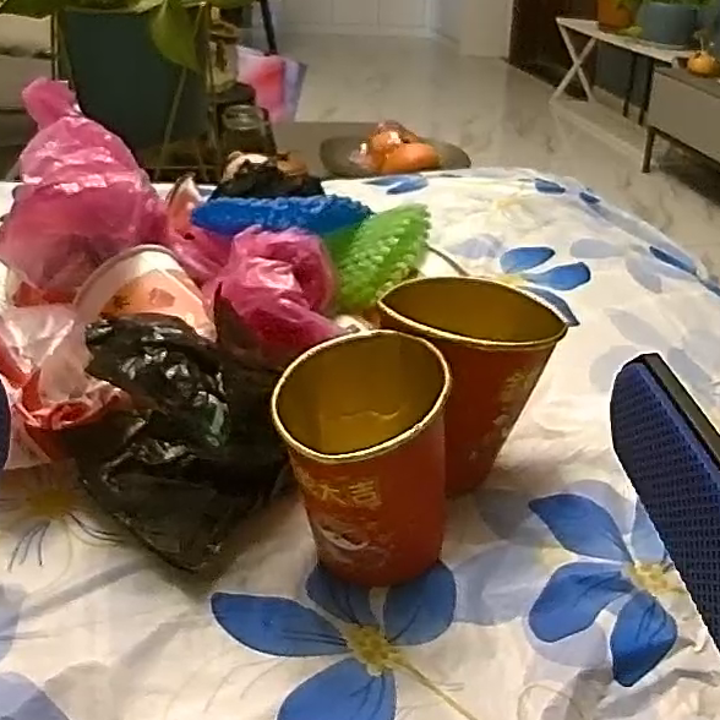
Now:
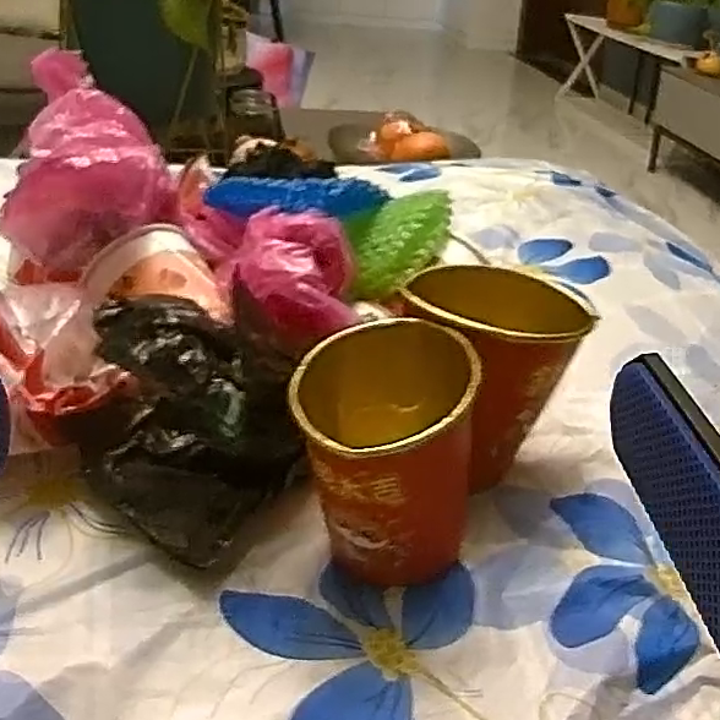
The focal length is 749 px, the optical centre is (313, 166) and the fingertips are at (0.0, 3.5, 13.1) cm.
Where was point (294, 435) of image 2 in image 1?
[277, 443]
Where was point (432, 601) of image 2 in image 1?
[415, 599]
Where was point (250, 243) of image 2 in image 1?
[235, 261]
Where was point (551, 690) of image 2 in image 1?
[530, 682]
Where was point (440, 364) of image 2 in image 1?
[416, 373]
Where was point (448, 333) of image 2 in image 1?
[422, 344]
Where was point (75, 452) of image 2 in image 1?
[72, 465]
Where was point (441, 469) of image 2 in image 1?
[417, 473]
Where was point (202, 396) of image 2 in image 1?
[189, 408]
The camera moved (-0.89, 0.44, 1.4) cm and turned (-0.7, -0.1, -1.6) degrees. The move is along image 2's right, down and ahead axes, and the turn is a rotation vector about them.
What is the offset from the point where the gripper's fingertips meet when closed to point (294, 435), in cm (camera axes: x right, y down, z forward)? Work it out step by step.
Match in image 1: (277, 443)
Lens distortion: small
With the camera's turn undone = (277, 443) rotated by (0.7, 0.1, 1.6) degrees = (271, 432)
Shift in x = 271 - 294 = -23 px
Pixels from centre = 271 - 313 = -42 px
Depth = (focal length * move right - pixels from centre * move ahead) / shift = (749 * (-0.89) - (-42) * 1.4) / (-23) = (-666.61 - (-58.8)) / (-23) = -607.81 / (-23) = 26.4 cm
Right of the camera ≈ -0.7 cm
Down from the camera ≈ 9.9 cm
From the fingertips = (right, down, depth) - fingertips = (-0.7, 9.9, 26.4) - (0.0, 3.5, 13.1) = (-0.7, 6.4, 13.3) cm
Is that point where the fingertips would close? no
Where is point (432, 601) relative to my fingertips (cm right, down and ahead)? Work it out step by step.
Match in image 1: (415, 599)
Lens distortion: too large to triangulate
Depth ≈ 24.0 cm
Right of the camera ≈ 4.4 cm
Down from the camera ≈ 16.1 cm
From the fingertips = (right, down, depth) - fingertips = (4.4, 16.1, 24.0) - (0.0, 3.5, 13.1) = (4.4, 12.6, 10.9) cm
Is that point where the fingertips would close? no
